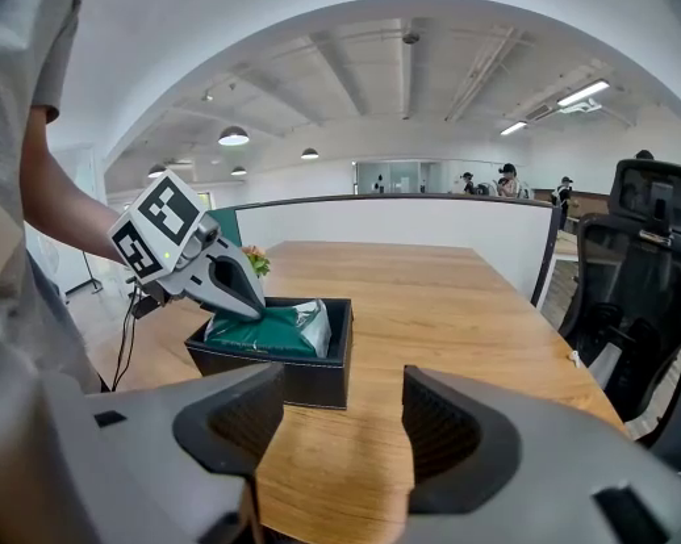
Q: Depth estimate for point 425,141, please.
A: 457.1 centimetres
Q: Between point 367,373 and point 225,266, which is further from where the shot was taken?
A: point 367,373
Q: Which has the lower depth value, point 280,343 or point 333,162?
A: point 280,343
